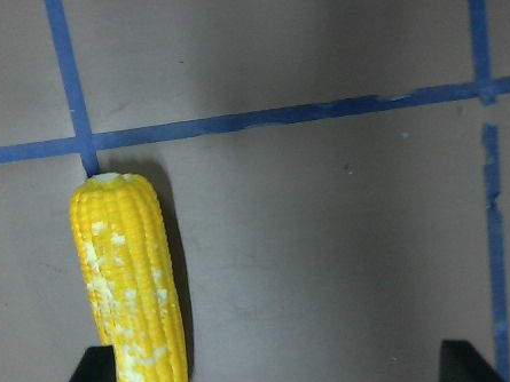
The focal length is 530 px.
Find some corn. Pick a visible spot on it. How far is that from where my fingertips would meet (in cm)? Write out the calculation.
Where the fingertips would meet: at (273, 357), depth ≈ 16.0 cm
Corn: at (118, 228), depth ≈ 27.5 cm
Ahead = object depth − fingertip depth = 27.5 − 16.0 = 11.5 cm
Right of the fingertips ≈ -7.1 cm
Down from the fingertips ≈ -2.6 cm
Straight-line distance = √(ahead² + right² + down²) = √(11.5² + (-7.1)² + (-2.6)²) = 13.8 cm
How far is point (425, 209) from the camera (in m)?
0.325
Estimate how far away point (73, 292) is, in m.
0.335
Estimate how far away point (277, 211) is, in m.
0.325
